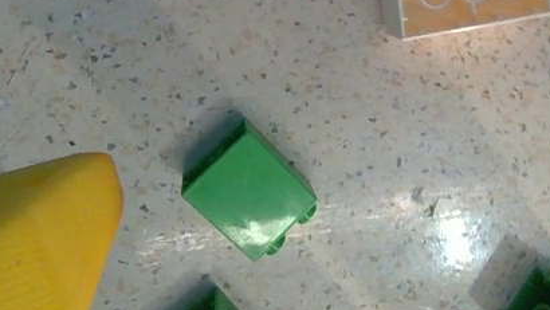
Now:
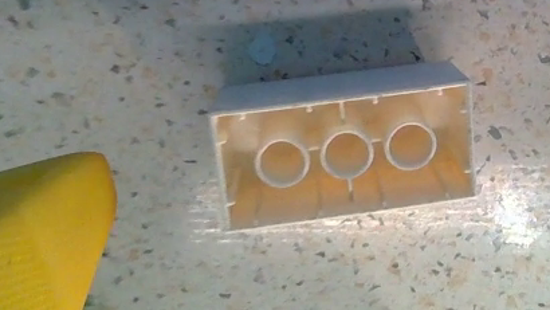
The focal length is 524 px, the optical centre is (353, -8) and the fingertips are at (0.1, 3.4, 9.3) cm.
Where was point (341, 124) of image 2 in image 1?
out of view
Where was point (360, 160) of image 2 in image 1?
out of view
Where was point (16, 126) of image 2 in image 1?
out of view
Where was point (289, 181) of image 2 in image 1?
[439, 4]
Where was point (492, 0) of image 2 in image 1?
out of view
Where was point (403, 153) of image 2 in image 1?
out of view
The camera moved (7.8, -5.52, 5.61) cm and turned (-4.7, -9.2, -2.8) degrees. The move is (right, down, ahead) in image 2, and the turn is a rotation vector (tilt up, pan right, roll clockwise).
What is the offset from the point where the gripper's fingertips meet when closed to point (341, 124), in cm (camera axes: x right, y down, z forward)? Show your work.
In image 1: out of view, so can't triangulate
Depth ≈ 12.9 cm
Right of the camera = (x - centre x) · depth / focal length = (341 - 353) · 12.9 / 524 = -0.3 cm
Down from the camera = (y - centre y) · depth / focal length = (124 - (-8)) · 12.9 / 524 = 3.2 cm
From the fingertips = (right, down, depth) - fingertips = (-0.3, 3.2, 12.9) - (0.1, 3.4, 9.3) = (-0.4, -0.2, 3.6) cm
Would the fingertips close on that exact spot? no
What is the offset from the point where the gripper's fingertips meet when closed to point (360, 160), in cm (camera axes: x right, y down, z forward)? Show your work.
In image 1: out of view, so can't triangulate
Depth ≈ 13.0 cm
Right of the camera = (x - centre x) · depth / focal length = (360 - 353) · 13.0 / 524 = 0.2 cm
Down from the camera = (y - centre y) · depth / focal length = (160 - (-8)) · 13.0 / 524 = 4.2 cm
From the fingertips = (right, down, depth) - fingertips = (0.2, 4.2, 13.0) - (0.1, 3.4, 9.3) = (0.1, 0.8, 3.7) cm
Would the fingertips close on that exact spot? no
